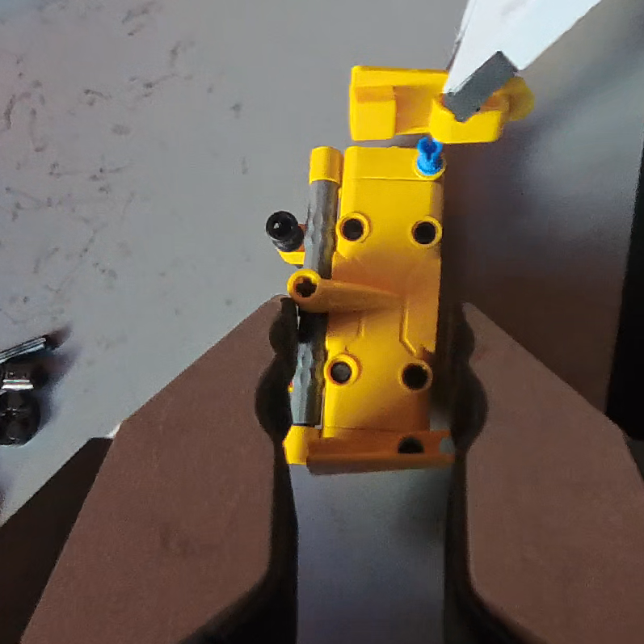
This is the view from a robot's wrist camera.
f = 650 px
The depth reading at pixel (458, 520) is 78 millimetres.
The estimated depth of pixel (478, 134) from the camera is 134 millimetres.
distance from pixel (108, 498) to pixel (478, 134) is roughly 98 millimetres
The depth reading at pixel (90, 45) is 219 millimetres.
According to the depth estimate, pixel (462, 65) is 123 millimetres from the camera.
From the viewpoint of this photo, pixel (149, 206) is 195 millimetres away.
